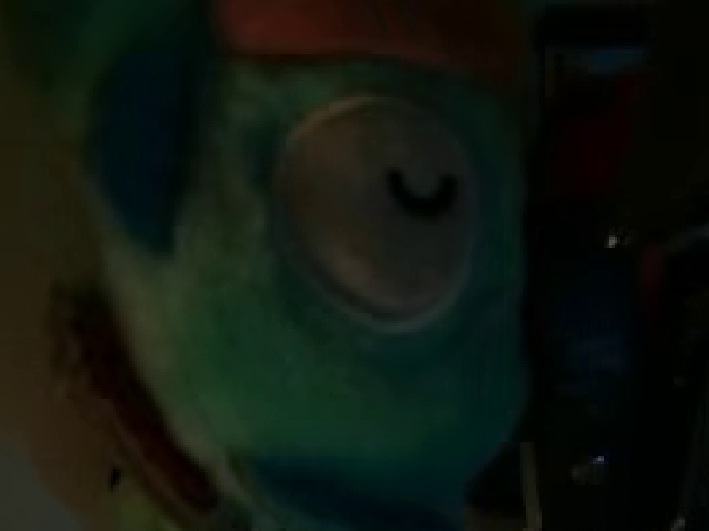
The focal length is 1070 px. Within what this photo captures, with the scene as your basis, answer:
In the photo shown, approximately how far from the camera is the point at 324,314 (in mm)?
93

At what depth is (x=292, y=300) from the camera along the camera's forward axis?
93 mm

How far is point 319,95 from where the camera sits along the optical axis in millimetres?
95

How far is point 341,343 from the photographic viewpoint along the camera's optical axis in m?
0.094

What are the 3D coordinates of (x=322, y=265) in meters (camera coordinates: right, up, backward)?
(-0.003, 0.000, -0.093)

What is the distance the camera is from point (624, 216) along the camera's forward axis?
0.098m

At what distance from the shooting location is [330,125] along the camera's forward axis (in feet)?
0.311

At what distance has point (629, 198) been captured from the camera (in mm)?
99

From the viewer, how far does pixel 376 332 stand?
0.094 m

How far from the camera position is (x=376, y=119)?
9.6 centimetres
